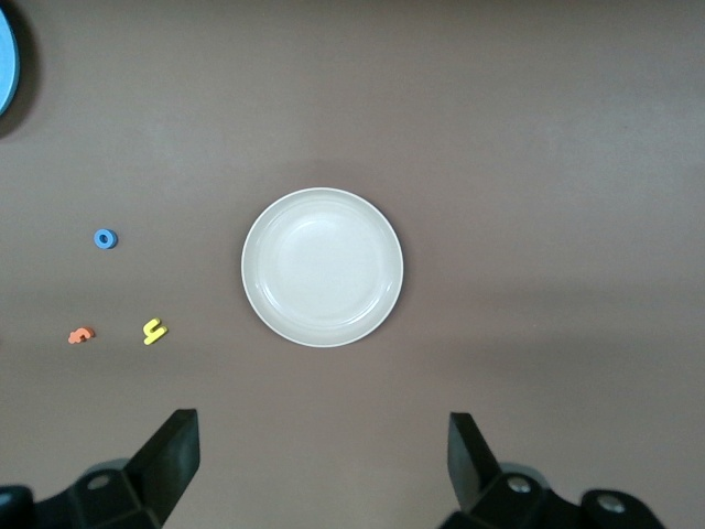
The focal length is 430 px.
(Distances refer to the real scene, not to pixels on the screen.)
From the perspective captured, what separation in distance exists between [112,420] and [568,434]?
2.058 ft

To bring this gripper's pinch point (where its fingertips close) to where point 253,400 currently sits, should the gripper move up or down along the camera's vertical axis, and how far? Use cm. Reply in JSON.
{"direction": "down", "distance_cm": 12.3}

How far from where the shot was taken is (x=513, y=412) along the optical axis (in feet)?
1.86

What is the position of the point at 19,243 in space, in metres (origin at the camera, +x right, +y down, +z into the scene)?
(-0.443, -0.031, 0.557)

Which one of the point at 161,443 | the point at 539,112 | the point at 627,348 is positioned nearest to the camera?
the point at 161,443

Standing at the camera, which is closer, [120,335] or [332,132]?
[332,132]

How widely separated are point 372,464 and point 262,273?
303mm

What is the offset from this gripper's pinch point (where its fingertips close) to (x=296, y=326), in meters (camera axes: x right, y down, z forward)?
(-0.064, 0.018, 0.386)

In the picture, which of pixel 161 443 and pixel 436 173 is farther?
pixel 436 173

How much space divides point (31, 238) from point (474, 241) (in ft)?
1.89

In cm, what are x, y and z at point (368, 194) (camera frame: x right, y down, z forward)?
(1.6, -8.9, 53.2)

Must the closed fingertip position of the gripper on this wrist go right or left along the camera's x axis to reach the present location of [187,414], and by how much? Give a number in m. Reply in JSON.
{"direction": "left", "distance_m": 0.045}

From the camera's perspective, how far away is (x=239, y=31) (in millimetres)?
508

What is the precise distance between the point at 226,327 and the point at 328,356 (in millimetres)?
141

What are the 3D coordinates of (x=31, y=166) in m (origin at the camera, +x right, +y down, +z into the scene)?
(-0.415, -0.127, 0.541)

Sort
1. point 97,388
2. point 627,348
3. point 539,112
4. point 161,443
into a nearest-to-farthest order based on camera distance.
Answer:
point 161,443, point 539,112, point 627,348, point 97,388

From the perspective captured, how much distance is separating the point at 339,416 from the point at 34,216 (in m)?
0.48

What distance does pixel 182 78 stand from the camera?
519mm

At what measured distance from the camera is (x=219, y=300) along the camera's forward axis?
0.56m

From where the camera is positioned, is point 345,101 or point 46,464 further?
point 46,464

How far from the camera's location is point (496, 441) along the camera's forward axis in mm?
574

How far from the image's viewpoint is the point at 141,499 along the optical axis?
0.366 feet

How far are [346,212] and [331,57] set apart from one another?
0.18 m

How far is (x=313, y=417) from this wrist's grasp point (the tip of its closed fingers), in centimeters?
44.2

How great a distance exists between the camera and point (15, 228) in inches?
21.81

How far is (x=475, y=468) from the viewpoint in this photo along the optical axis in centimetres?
11.5

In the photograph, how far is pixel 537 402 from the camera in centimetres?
56.4
